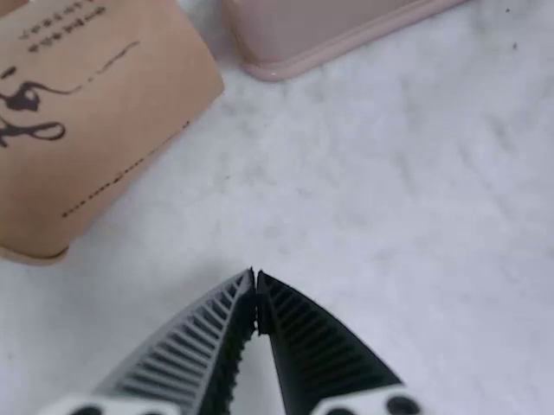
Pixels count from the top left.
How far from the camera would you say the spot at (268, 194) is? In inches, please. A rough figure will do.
Roughly 7 inches from the viewpoint.
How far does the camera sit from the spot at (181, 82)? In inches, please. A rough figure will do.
Looks like 6 inches.
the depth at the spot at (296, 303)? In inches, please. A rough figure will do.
The depth is 5 inches.
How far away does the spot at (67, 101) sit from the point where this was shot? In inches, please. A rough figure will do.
I'd say 5 inches.
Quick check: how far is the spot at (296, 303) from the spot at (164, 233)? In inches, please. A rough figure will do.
I'd say 4 inches.
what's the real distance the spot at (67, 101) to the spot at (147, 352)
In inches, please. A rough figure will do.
Looks like 4 inches.
